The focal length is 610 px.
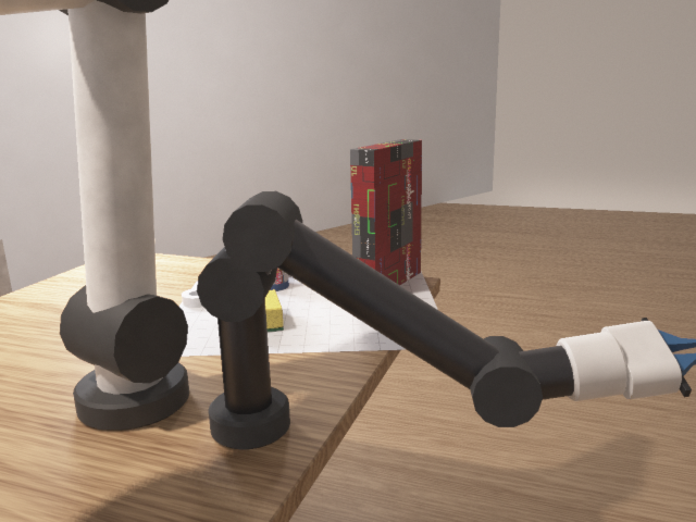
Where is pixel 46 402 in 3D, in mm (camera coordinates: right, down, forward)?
(-394, 185, 792)

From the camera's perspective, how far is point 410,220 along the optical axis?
1208 mm

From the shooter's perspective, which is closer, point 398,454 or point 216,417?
point 216,417

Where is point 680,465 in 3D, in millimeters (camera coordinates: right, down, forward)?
(975, 601, 1777)

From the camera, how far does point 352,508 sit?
1636 mm

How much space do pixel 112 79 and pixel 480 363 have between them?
1.633 feet

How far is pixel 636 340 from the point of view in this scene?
647mm

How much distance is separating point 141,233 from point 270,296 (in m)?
0.36

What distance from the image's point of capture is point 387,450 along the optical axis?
1.89 metres

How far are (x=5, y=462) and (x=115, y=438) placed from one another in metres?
0.11

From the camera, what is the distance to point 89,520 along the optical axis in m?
0.57

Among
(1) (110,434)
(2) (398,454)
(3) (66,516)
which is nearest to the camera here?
(3) (66,516)

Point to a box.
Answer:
(387,207)

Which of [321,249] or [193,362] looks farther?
[193,362]

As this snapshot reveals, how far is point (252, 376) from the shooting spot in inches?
26.54

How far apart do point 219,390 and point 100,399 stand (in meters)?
0.15

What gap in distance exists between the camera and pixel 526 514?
62.78 inches

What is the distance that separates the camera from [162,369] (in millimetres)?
742
